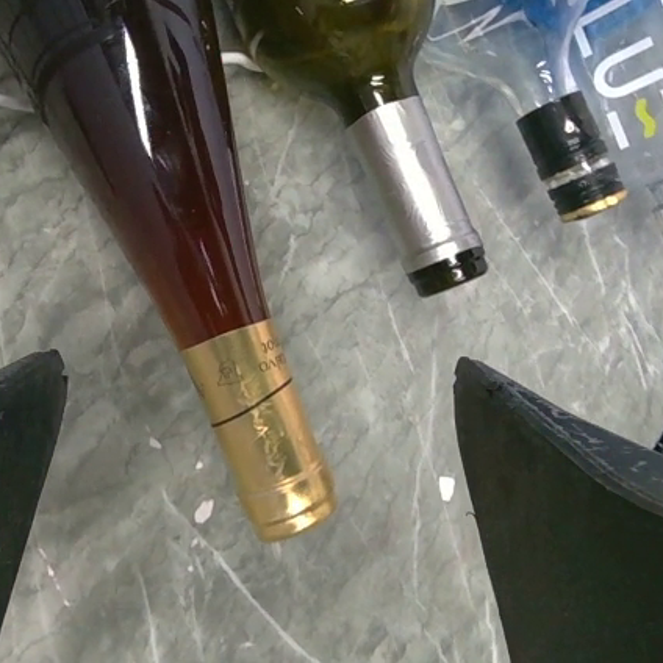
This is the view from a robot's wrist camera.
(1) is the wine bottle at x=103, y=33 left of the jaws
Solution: yes
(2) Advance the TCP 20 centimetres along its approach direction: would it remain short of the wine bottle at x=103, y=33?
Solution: no
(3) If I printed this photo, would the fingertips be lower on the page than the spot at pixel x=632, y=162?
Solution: yes
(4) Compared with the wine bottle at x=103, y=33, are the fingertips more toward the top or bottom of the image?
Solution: bottom
